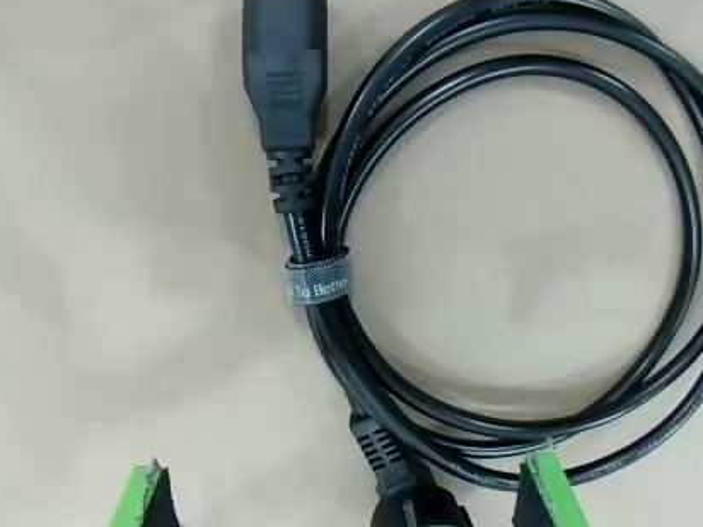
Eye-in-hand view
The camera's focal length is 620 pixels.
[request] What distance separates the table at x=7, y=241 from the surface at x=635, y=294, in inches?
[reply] about 8.2 inches
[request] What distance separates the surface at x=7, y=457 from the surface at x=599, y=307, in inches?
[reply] about 8.8 inches
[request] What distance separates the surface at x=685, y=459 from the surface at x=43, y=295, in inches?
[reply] about 9.9 inches
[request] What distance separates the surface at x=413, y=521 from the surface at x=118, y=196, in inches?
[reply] about 5.3 inches
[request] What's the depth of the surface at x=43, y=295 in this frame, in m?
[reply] about 0.185 metres
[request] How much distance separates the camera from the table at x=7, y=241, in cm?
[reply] about 17.8 centimetres
